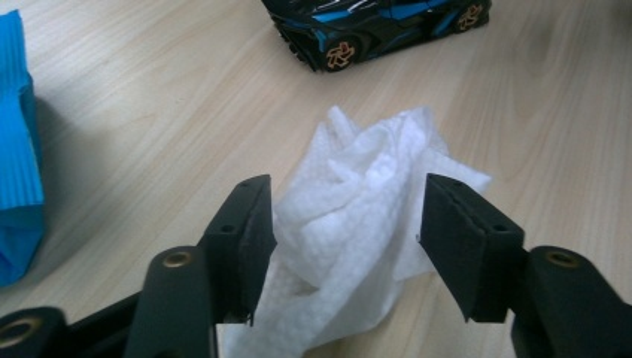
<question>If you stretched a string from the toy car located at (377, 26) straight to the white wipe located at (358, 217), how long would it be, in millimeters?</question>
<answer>122 millimeters.</answer>
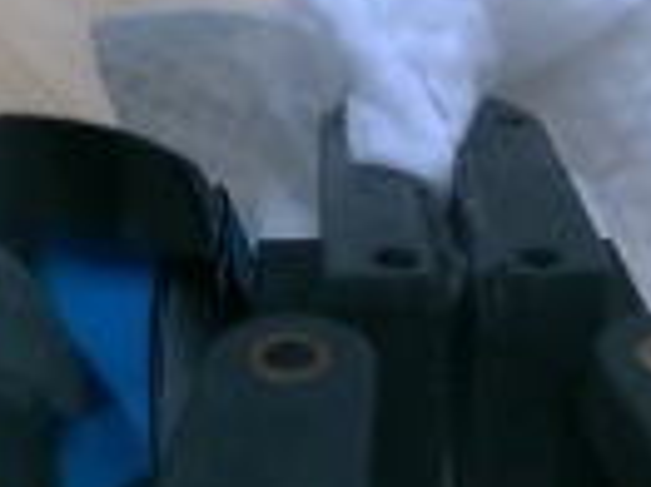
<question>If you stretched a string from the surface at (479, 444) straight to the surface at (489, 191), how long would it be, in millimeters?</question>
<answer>18 millimeters.</answer>
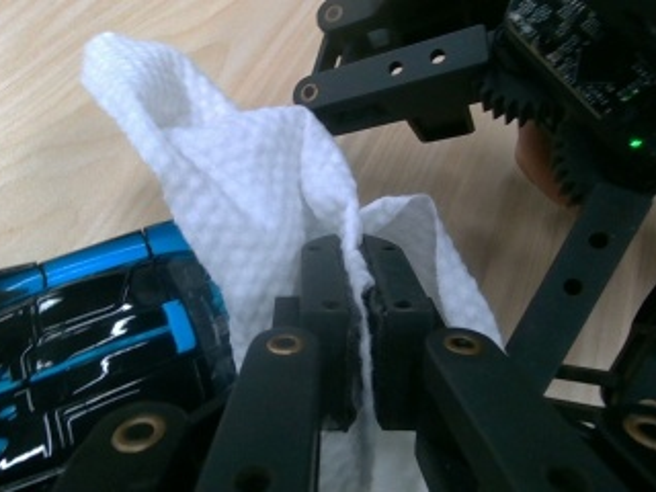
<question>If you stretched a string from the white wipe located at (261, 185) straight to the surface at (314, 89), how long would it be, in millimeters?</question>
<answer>45 millimeters.</answer>
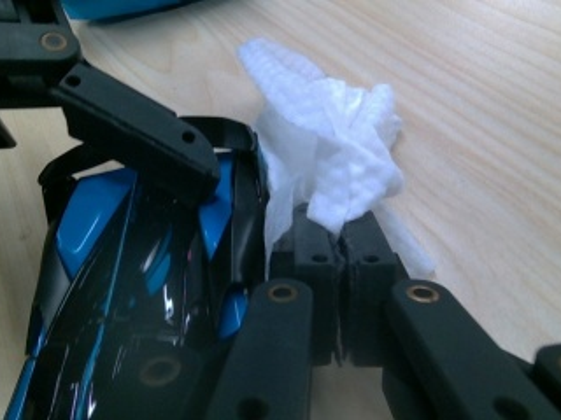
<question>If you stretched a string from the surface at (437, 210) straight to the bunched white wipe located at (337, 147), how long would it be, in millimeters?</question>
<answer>44 millimeters.</answer>
